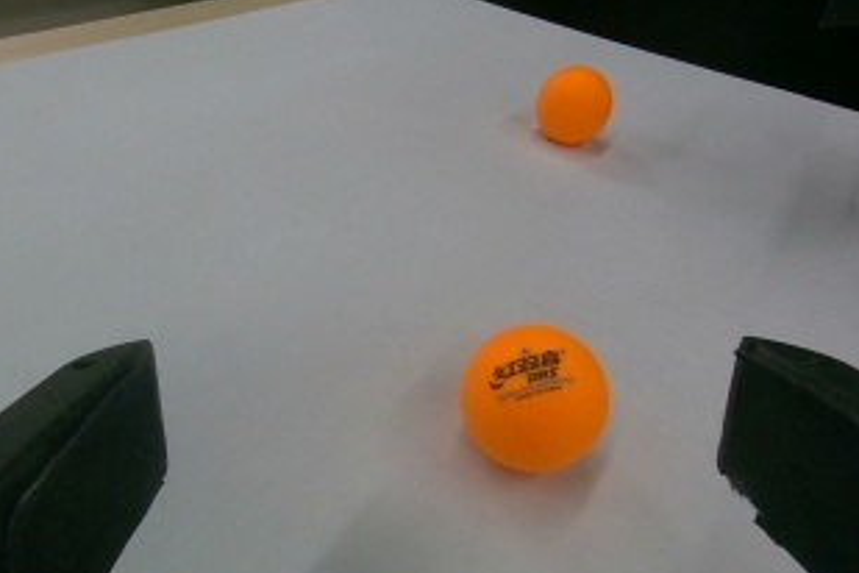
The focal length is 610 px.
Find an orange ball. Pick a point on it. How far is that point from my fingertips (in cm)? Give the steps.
Where the fingertips would meet: at (432, 365), depth ≈ 11.4 cm
Orange ball: at (574, 98), depth ≈ 31.1 cm
Ahead = object depth − fingertip depth = 31.1 − 11.4 = 19.7 cm
Right of the fingertips ≈ 9.0 cm
Down from the fingertips ≈ -12.5 cm
Distance = √(ahead² + right² + down²) = √(19.7² + 9.0² + (-12.5)²) = 25.0 cm
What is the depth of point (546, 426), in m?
0.149
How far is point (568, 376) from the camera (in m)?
0.150
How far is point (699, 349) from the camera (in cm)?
22.2
